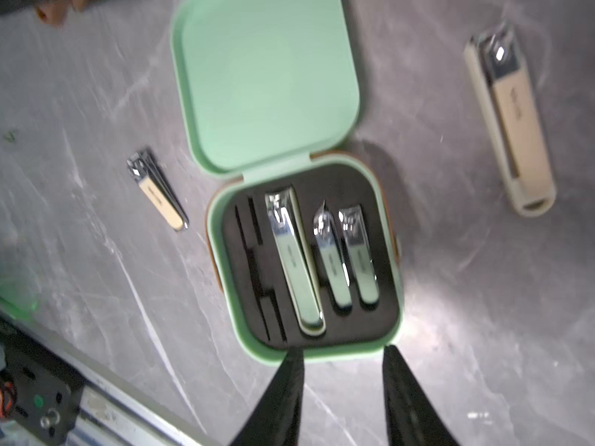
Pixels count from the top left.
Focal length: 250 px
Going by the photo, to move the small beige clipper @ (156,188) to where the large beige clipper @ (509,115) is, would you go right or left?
right
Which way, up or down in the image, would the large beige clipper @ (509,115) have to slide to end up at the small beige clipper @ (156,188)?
down
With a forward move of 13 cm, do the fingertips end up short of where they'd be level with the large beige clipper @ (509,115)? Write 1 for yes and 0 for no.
0
